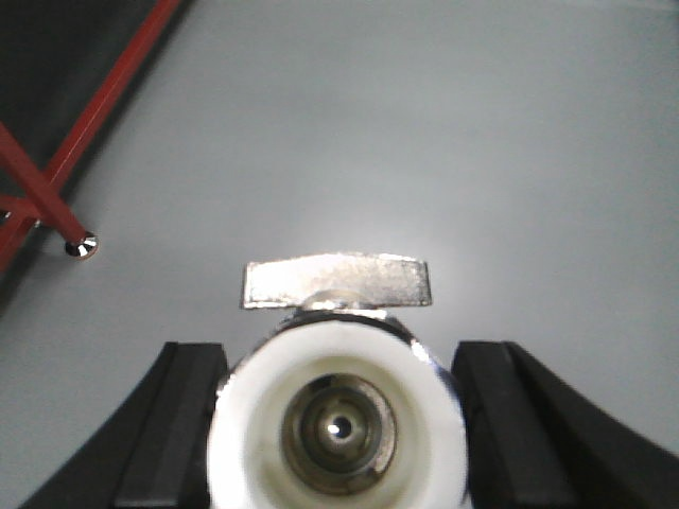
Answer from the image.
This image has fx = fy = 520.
Looking through the camera, pixel (212, 209) is about 1.41 metres away.
The depth of pixel (647, 199) is 1.44 metres.
Looking through the camera, pixel (371, 360) is about 0.16 metres away.
The photo places pixel (279, 85) at a depth of 1.68 metres.
Pixel (61, 73) sits 1.41 metres from the camera.
